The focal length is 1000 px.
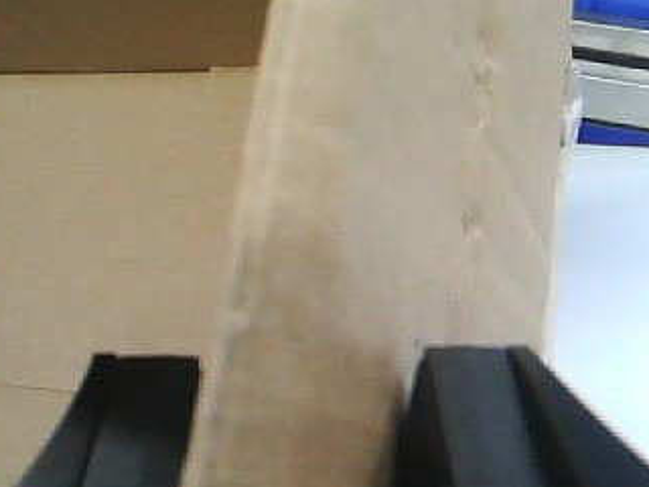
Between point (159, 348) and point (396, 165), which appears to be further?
point (159, 348)

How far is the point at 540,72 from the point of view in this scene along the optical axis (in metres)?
0.20

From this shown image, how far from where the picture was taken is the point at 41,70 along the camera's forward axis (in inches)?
15.30

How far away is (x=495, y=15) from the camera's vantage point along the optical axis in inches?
6.06

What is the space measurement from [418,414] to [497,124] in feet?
0.24

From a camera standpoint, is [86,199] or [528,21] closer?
[528,21]

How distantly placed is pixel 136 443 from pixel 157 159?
0.29m

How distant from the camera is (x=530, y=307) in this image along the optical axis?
0.21m

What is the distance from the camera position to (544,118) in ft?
0.67

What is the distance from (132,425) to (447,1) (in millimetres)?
66

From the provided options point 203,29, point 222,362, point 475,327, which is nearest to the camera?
point 222,362

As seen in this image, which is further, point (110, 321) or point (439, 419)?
point (110, 321)

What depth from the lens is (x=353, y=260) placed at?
9.4 centimetres

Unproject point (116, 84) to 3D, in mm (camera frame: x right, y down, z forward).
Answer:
(-81, -62, 383)

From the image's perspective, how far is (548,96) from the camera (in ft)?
0.68

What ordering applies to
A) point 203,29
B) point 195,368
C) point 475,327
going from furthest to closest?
1. point 203,29
2. point 475,327
3. point 195,368

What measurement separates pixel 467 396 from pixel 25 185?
31.7 centimetres

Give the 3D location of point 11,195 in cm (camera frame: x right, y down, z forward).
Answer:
(-12.1, -1.8, 38.4)

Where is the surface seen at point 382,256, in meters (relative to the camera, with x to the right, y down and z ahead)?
(0.006, 0.001, 0.102)

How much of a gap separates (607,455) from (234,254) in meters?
0.04

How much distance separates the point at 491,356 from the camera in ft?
0.33

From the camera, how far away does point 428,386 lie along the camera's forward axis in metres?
0.10

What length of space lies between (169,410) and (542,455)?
0.109 ft
